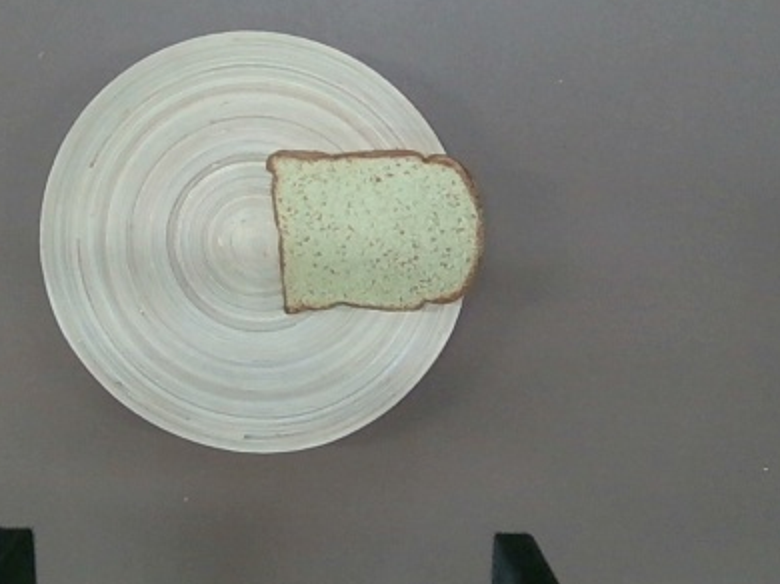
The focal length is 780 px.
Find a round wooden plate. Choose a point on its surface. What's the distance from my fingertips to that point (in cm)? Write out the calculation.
Where the fingertips would meet: at (267, 547), depth ~ 16.4 cm
Round wooden plate: at (173, 249), depth ~ 56.6 cm
Forward = object depth - fingertip depth = 56.6 - 16.4 = 40.2 cm
Right of the fingertips ~ -9.4 cm
Down from the fingertips ~ -6.6 cm
Straight-line distance = sqrt(forward**2 + right**2 + down**2) = sqrt(40.2**2 + (-9.4)**2 + (-6.6)**2) = 41.8 cm
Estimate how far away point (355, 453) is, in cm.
61.4
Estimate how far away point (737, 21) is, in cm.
52.9
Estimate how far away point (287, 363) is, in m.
0.58
